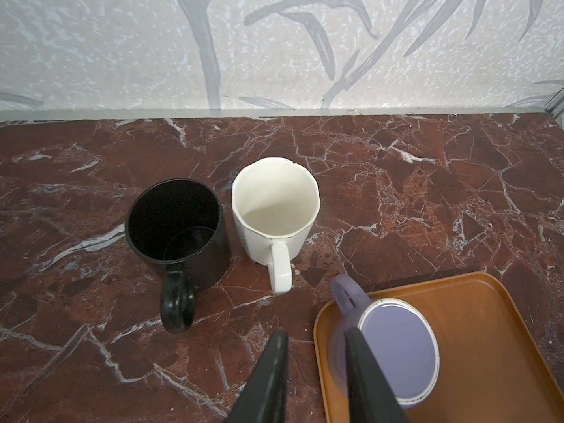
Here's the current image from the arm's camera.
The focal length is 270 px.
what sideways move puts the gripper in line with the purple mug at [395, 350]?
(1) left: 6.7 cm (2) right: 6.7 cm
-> 2
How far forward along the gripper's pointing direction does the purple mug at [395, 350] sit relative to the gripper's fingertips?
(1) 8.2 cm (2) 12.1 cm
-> 1
